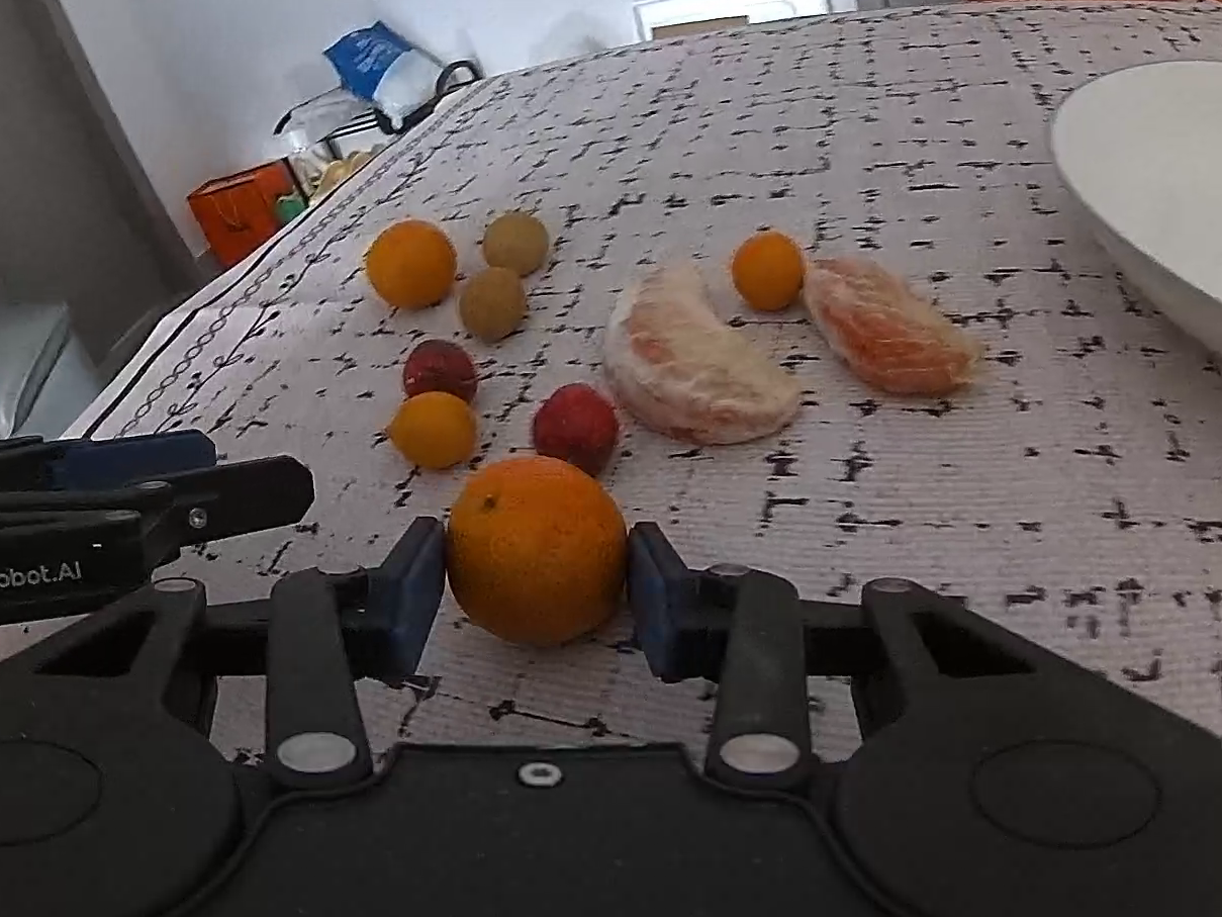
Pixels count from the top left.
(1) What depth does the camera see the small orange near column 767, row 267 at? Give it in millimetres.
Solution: 231 millimetres
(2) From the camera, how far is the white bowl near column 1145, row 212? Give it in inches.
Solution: 7.4 inches
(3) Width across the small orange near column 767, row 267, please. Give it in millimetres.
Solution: 26 millimetres
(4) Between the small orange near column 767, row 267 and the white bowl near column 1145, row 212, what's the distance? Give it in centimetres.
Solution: 13.7 centimetres
